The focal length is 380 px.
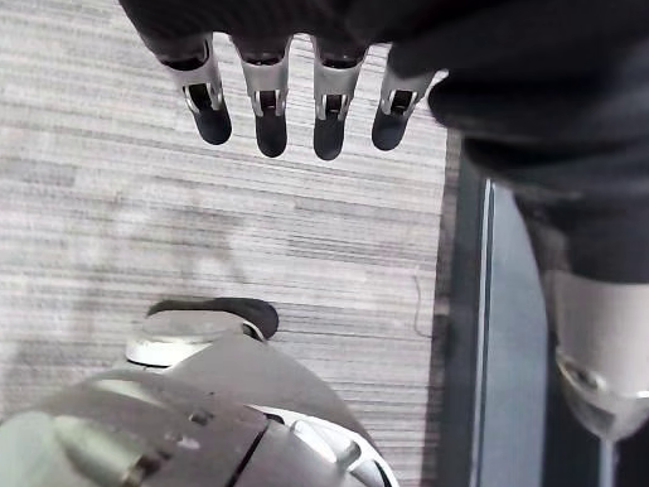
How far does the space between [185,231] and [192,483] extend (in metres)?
0.486

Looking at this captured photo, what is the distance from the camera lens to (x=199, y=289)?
1.848ft

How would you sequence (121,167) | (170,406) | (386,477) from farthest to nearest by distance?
(121,167)
(386,477)
(170,406)

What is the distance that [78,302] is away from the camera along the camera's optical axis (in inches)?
20.69

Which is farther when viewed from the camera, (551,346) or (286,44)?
(551,346)

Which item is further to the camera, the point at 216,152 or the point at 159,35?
the point at 216,152

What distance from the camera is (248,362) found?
9.30 inches

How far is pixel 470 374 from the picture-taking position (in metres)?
0.529

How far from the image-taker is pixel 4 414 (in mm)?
493

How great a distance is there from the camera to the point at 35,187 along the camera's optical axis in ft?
1.714

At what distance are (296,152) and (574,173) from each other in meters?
0.569

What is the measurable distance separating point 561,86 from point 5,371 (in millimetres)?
664

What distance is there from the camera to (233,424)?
0.493 feet

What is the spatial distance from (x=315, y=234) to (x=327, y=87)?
0.469 m

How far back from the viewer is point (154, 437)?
128mm

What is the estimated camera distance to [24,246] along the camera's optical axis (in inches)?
20.26

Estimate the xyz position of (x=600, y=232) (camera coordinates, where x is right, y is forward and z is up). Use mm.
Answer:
(50, 71, 2)

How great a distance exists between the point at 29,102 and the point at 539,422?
0.834 metres

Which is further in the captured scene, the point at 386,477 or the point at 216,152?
the point at 216,152

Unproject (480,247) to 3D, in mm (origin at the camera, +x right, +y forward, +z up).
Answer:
(217, 539, -6)

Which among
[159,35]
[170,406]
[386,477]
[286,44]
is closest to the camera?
[159,35]

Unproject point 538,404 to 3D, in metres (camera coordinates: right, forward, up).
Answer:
(0.294, 0.538, -0.221)

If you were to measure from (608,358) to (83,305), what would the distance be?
59.6cm
